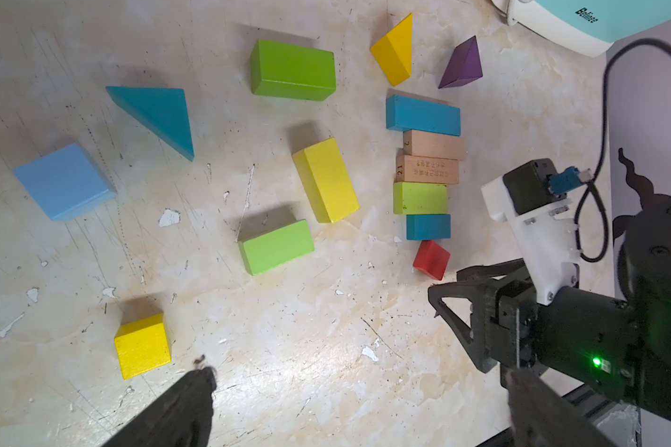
[request] Robot, how far are your fingertips from the light blue block at (409, 113)?
[reply] Around 10.3 inches
[request] What's the distance to the yellow cube at (142, 343) from the camera position?
[reply] Around 7.5 inches
[request] Does the light-blue block at (64, 180) lie closer than 10 inches to the tips of the claw? True or false?
[reply] True
[request] What lateral offset separates the yellow cube at (142, 343) from the gripper's fingertips?
[reply] Left: 5.0 inches
